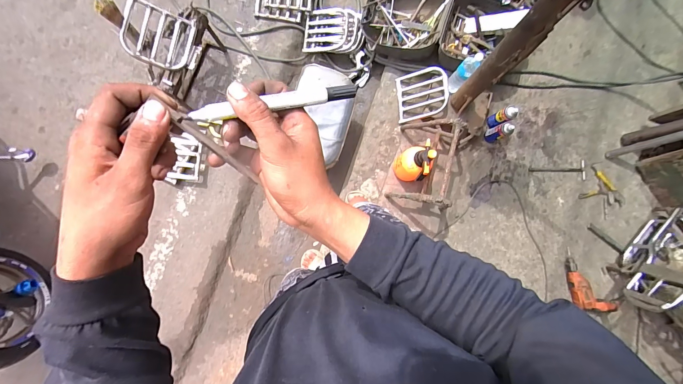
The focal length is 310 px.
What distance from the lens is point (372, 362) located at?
244 mm

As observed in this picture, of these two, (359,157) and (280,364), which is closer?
(280,364)

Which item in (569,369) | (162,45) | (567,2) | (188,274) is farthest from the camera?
(188,274)

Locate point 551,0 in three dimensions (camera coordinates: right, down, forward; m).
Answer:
(0.573, -0.524, 0.840)

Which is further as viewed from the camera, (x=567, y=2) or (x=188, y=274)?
(x=188, y=274)

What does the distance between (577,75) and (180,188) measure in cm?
211.2

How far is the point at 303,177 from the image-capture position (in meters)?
0.27

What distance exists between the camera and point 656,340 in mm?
1482

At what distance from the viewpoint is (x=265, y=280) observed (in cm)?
154.2

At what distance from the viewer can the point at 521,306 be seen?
0.941 ft

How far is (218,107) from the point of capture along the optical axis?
0.867ft

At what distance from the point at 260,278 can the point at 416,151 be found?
0.97 m

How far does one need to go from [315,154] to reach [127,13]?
1392mm

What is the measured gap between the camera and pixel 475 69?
50.62 inches

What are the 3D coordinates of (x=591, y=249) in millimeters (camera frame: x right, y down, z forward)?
(1215, 281, 1496)

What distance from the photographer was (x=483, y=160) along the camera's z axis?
153.5 centimetres

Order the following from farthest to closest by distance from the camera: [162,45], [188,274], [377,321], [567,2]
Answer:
1. [188,274]
2. [162,45]
3. [567,2]
4. [377,321]

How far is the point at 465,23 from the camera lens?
1537 millimetres

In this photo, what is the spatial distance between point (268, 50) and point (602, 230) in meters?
1.91

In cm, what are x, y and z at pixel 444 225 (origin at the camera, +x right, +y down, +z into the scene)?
(50.1, 16.3, 150.4)

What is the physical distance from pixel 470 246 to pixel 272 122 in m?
1.45

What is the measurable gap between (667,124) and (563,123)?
413 millimetres

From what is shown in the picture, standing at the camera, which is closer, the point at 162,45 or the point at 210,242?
the point at 162,45
